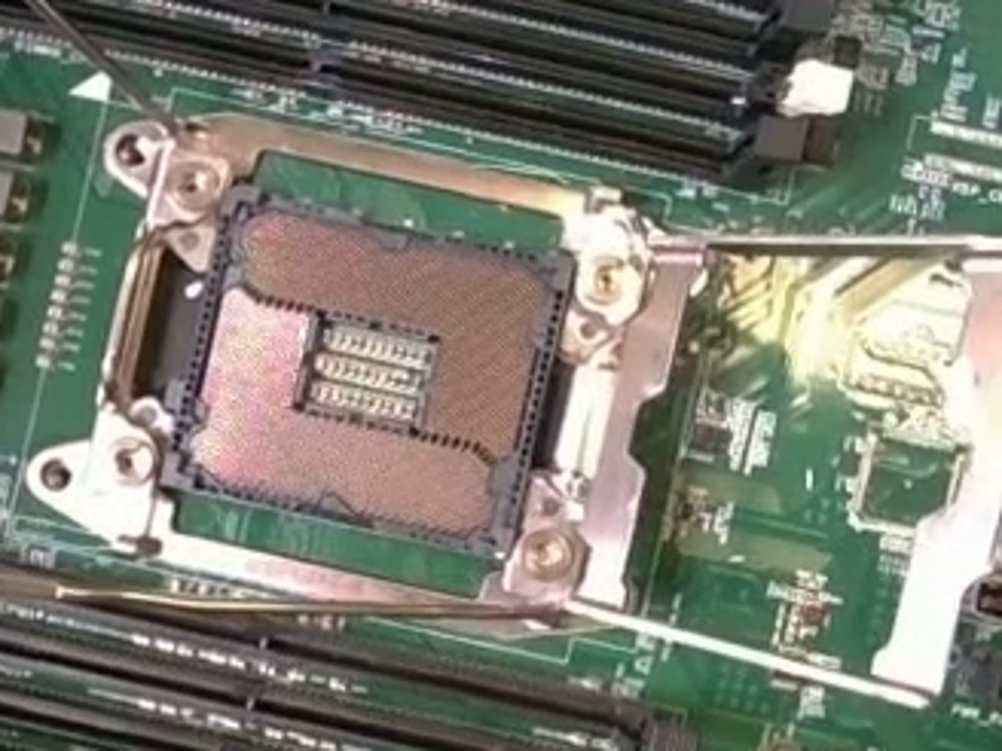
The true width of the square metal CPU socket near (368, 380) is 2.4 in.
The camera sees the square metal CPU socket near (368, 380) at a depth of 7.9 in.
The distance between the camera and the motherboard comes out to 7.7 in.
